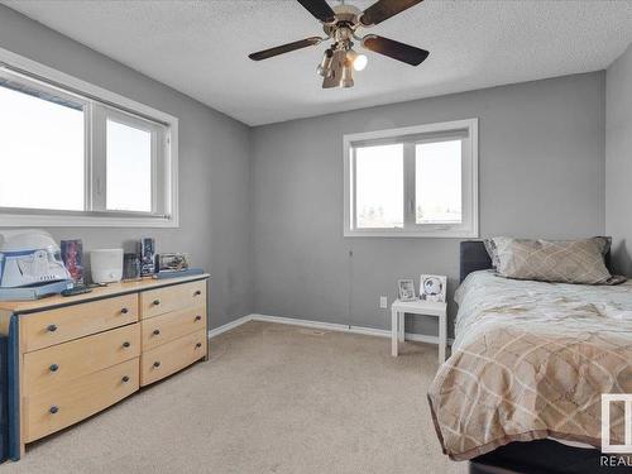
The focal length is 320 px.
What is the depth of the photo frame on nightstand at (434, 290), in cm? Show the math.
Edge pixels: (433, 274), (433, 302)
Real size ≈ 27.6 cm
Size in pixels = 302 − 274 = 28 px
Depth = focal length × real size ÷ size in pixels = 320 × 27.6 ÷ 28 = 315.4 cm
